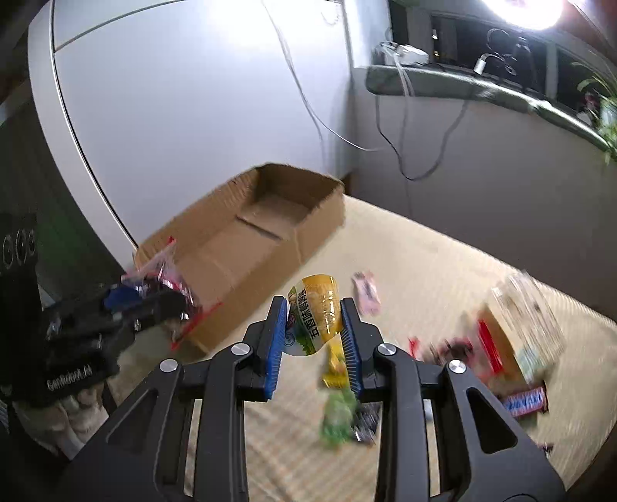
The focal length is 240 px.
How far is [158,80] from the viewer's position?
22.2 cm

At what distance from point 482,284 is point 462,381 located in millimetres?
232

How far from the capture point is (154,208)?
1.005ft

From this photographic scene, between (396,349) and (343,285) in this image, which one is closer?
(396,349)

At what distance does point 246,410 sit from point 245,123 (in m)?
0.422

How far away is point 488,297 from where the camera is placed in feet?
0.602

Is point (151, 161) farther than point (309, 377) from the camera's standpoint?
Yes

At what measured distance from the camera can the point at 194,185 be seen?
0.350 meters

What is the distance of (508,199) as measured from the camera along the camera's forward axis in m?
0.429

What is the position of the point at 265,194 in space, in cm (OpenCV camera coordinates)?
(-7.8, -8.7, 40.5)

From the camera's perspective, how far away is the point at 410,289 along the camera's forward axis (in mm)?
243

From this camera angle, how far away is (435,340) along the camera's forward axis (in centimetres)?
19.6

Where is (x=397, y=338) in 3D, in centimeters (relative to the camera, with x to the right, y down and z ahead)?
(8.4, 9.1, 20.7)

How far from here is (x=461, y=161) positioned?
0.473 m

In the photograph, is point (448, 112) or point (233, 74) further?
point (448, 112)

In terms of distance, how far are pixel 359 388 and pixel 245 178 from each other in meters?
0.361

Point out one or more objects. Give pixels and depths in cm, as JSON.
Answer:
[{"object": "box", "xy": [262, 236], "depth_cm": 33.3}, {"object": "striped table", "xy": [424, 270], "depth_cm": 25.6}, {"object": "pink packet", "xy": [366, 295], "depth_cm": 24.3}]

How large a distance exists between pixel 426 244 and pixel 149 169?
0.401m
